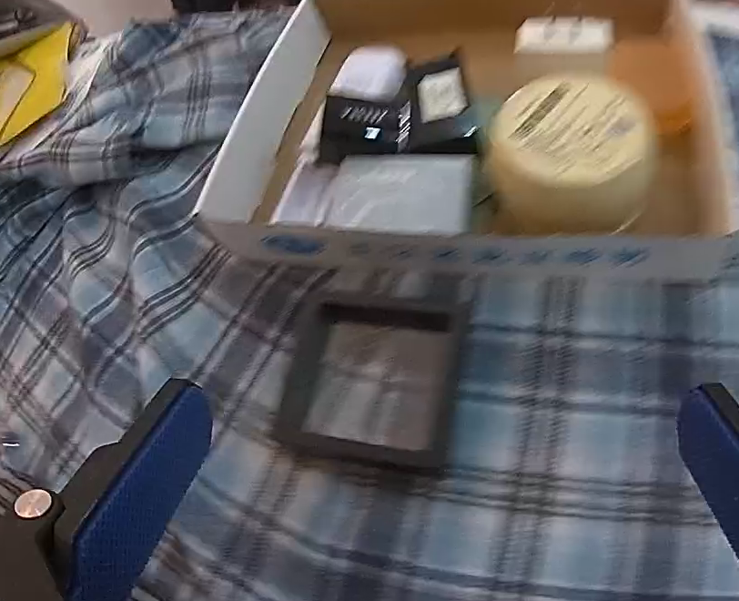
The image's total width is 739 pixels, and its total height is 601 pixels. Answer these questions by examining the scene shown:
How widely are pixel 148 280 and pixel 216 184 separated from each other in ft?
0.203

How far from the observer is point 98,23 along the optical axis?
1578 mm

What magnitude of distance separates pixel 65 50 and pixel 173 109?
22.2 cm

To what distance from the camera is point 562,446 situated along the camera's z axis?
19.8 centimetres

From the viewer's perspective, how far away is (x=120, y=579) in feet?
0.249

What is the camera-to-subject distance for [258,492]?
22.3 centimetres

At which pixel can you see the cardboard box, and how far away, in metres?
(470,245), 0.218 metres

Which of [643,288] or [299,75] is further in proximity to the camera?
[299,75]

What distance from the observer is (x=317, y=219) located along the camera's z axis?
0.269 metres

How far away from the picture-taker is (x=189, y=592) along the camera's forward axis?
0.677 ft

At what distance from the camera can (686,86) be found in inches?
9.57

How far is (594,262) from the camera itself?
210mm

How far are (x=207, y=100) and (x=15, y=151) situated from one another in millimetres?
197

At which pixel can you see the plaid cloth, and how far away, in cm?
(580, 436), 19.8 cm

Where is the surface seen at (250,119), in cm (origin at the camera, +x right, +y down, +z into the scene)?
(-6.6, -9.6, 28.9)

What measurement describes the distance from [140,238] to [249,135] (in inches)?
3.29

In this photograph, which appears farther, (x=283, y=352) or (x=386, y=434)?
(x=283, y=352)

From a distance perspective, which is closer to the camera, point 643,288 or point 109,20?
point 643,288

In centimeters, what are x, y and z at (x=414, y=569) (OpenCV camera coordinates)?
(1.4, 10.1, 19.1)
